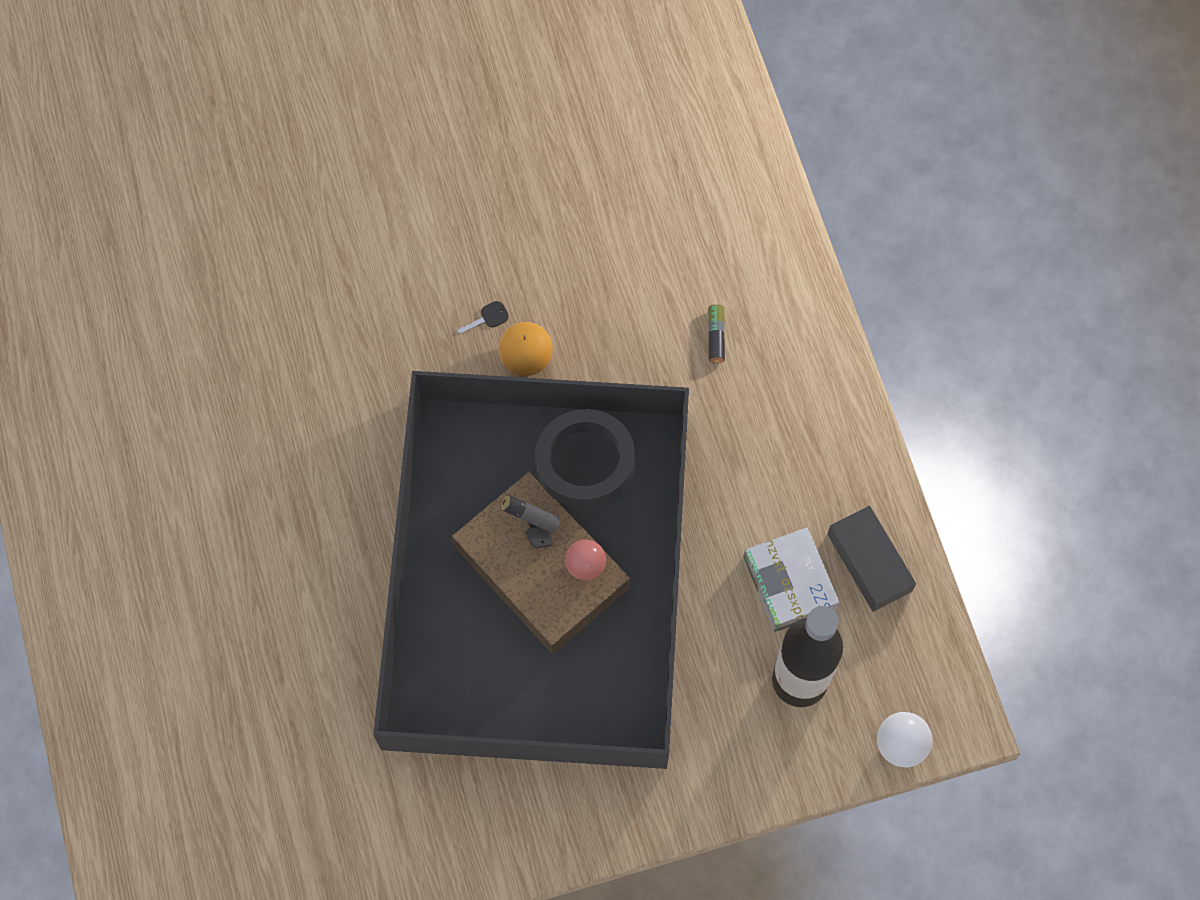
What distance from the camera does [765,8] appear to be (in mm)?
3394

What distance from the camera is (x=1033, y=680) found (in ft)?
9.813

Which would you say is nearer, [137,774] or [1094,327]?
[137,774]

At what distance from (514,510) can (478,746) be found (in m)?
0.247

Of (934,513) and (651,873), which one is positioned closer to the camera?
(651,873)

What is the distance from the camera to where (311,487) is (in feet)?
7.275

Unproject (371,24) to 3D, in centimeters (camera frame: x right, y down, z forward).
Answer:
(-27.4, -51.0, 242.2)

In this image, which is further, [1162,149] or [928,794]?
[1162,149]

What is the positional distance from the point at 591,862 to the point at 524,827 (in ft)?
0.256

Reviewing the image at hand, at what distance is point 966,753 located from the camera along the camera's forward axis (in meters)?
2.115

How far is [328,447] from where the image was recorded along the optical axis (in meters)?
2.234

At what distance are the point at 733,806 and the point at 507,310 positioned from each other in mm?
614

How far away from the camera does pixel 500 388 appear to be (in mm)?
2204

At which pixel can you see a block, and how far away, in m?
(871,558), 2.155 m

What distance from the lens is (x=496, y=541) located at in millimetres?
2151

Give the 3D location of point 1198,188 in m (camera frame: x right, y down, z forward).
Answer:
(0.970, -0.424, 3.276)

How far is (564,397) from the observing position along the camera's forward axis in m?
2.217

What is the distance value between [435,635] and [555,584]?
0.142 metres
